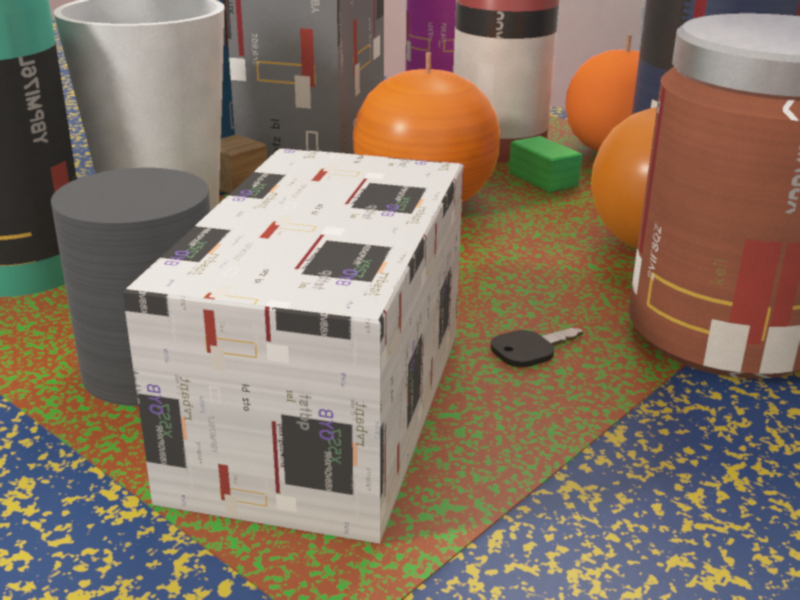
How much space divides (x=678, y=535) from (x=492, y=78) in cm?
34.2

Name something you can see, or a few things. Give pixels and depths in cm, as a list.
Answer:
- cup (148,82): 41.3 cm
- key (529,346): 37.7 cm

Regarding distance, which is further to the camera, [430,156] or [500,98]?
[500,98]

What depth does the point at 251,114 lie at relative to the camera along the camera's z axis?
548 millimetres

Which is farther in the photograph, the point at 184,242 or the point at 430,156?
the point at 430,156

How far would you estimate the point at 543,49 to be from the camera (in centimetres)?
55.8

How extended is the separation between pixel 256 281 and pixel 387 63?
3641mm

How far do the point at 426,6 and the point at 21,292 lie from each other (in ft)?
1.201

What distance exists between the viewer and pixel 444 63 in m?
0.675

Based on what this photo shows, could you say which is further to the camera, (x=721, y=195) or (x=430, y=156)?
(x=430, y=156)

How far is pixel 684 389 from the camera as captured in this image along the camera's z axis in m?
0.358

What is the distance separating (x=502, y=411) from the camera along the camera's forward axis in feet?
1.121

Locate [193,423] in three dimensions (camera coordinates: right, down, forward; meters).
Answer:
(-0.060, 0.036, 0.274)

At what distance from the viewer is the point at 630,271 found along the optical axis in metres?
0.447

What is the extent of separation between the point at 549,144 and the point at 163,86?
0.233 metres

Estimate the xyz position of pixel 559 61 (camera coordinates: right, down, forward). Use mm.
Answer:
(614, -918, 3638)

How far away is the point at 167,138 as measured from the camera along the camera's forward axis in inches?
16.89

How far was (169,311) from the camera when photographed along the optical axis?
25.8 cm
